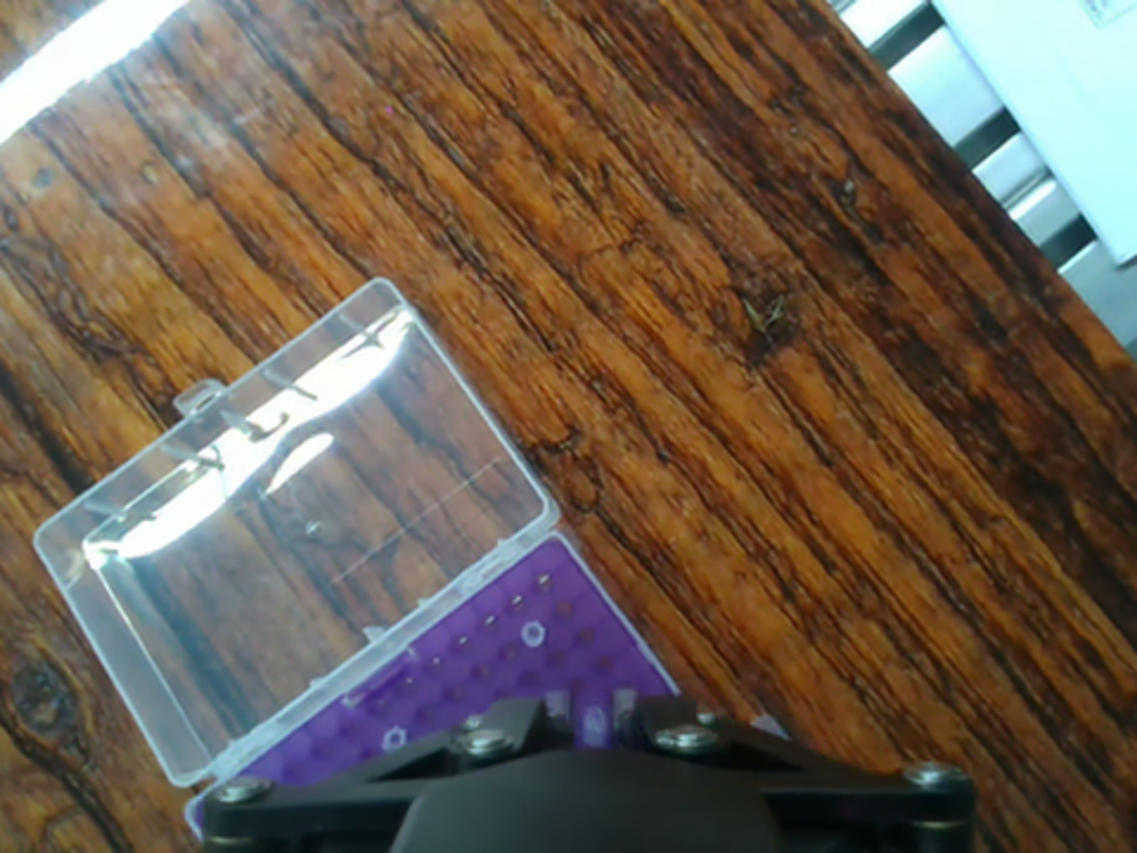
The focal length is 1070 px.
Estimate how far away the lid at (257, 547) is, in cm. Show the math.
True span ≈ 12.7 cm
Edge pixels: (102, 658), (471, 397)
Apparent span = sqrt((471 - 102)^2 + (658 - 397)^2) = 452 px
Depth = focal length * true span / apparent span = 1070 * 12.7 / 452 = 30.1 cm
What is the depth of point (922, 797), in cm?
11.8
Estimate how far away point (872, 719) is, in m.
0.32
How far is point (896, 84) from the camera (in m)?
0.33
